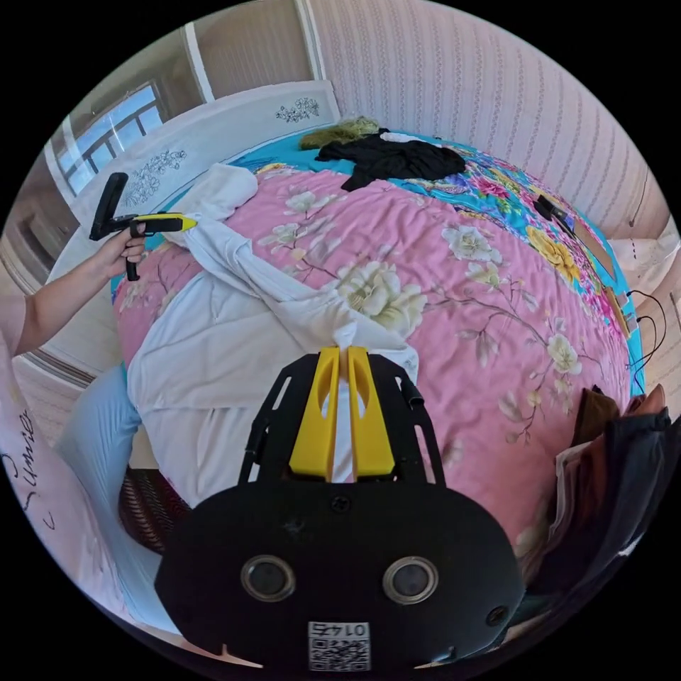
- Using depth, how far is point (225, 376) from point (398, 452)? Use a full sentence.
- As the crow flies, point (225, 376) to point (398, 452) is 27.4 centimeters.
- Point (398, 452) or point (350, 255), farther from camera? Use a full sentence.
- Given point (398, 452) and point (350, 255), the farther one from the lens is point (350, 255).
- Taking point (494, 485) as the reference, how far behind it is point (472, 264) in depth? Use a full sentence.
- Measured from the camera, point (472, 264) sits behind point (494, 485) by 12.6 centimeters.
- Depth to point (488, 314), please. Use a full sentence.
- From where the picture was taken, point (488, 314) is about 25.7 centimeters away.
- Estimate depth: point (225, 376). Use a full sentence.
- Seen from the camera, point (225, 376) lies at a depth of 26.0 centimeters.
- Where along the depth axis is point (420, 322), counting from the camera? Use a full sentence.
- The depth at point (420, 322) is 27.2 centimeters.
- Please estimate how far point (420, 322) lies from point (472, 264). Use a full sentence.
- The straight-line distance between point (420, 322) and point (472, 264) is 16.9 centimeters.
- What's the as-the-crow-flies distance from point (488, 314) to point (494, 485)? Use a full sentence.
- A string stretched from point (488, 314) to point (494, 485) would measure 24.5 centimeters.
